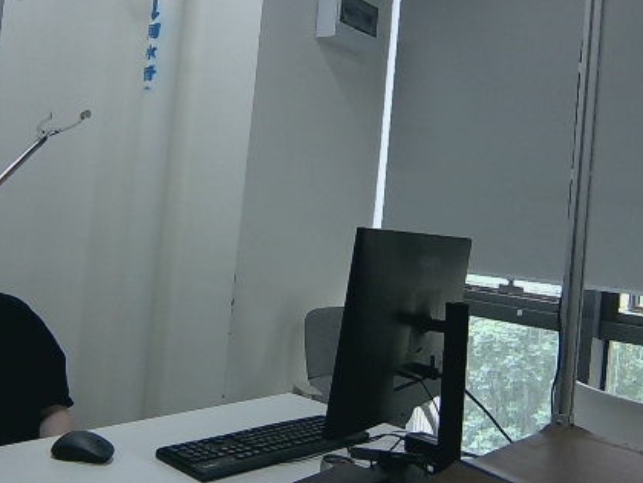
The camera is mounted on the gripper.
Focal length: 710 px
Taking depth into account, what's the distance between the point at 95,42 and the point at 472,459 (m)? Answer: 2.005
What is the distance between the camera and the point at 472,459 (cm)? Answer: 113.0
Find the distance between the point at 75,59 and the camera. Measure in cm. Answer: 242.8
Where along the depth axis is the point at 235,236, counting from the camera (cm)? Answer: 241.2
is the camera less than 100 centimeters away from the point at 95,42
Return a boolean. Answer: false
